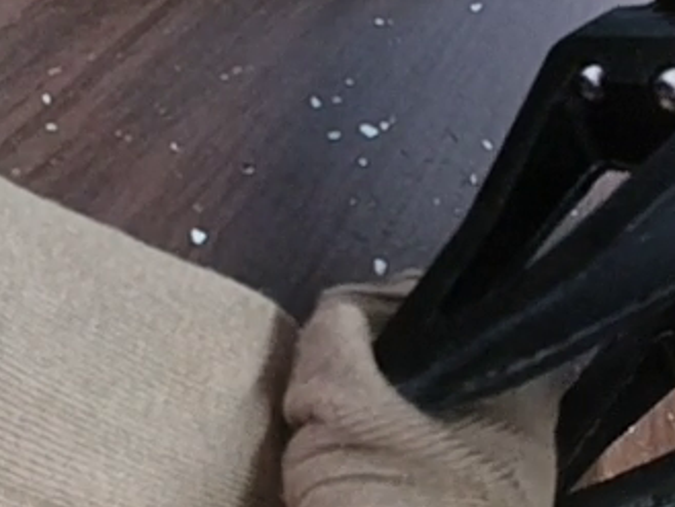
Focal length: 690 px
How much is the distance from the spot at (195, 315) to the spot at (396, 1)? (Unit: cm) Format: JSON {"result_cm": 14.9}
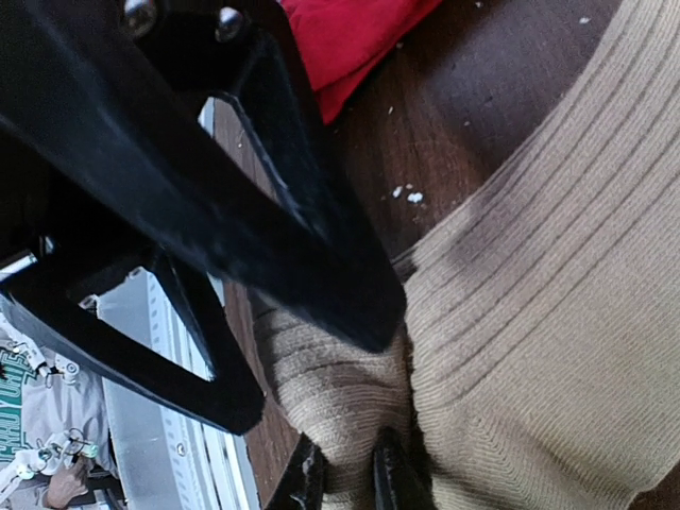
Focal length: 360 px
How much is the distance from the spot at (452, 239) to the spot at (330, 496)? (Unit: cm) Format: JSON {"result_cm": 7.2}
